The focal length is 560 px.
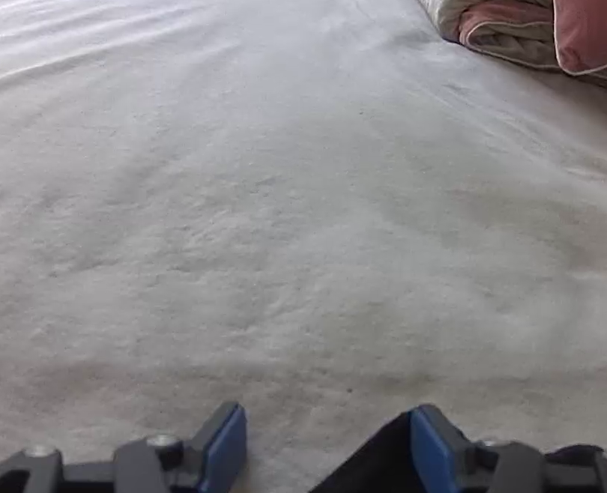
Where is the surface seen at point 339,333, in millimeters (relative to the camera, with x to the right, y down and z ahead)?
(13, 31, 200)

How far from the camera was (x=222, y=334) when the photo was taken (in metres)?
0.19

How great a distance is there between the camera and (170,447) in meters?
0.10

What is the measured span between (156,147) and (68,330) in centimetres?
13.5

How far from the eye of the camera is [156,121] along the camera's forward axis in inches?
12.21

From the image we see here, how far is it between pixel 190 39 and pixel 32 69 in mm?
143

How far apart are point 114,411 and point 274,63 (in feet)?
1.09

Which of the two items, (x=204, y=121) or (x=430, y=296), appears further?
(x=204, y=121)

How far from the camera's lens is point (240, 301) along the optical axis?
20.5 cm

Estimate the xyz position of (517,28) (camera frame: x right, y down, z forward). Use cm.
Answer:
(24.3, -25.7, 58.1)

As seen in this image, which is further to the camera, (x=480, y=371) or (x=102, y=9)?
(x=102, y=9)

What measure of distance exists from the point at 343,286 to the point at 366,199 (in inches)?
2.77

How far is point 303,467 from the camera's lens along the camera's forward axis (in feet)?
0.49

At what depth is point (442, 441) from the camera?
4.42 inches

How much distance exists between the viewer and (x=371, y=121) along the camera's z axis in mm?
357

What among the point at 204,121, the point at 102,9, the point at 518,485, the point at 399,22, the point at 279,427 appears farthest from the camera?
the point at 399,22

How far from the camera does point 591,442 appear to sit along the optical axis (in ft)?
0.57

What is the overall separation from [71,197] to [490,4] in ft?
1.81

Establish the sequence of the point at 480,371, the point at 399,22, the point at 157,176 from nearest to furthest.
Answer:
the point at 480,371 → the point at 157,176 → the point at 399,22

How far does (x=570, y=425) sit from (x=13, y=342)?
199 millimetres

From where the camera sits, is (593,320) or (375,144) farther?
(375,144)

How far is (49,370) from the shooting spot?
0.16 m

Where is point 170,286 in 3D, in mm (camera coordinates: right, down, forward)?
(-50, 15, 205)
